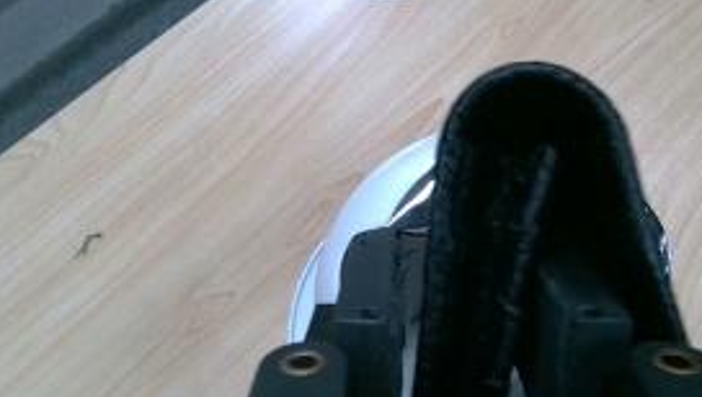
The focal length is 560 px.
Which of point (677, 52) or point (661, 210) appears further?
point (677, 52)

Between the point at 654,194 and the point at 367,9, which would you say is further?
the point at 367,9

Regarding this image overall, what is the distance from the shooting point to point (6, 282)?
33.5 centimetres

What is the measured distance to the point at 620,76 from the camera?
0.342 m

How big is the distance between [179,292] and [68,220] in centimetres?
9.0

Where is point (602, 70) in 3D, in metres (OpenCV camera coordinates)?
(0.158, -0.080, 0.346)

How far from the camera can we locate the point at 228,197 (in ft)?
1.120

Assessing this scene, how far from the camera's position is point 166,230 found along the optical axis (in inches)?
13.25

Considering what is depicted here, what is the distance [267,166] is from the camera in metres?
0.348

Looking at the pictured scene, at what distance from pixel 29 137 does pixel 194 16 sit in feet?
0.449

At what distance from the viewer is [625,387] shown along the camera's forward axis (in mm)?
65

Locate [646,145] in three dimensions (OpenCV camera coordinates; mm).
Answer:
(172, -31, 316)

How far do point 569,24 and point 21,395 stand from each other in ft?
1.280

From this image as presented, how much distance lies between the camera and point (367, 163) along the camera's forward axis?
338 mm

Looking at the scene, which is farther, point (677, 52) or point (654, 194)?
point (677, 52)

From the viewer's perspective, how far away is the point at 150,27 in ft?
4.095

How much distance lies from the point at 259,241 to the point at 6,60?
1.179 metres
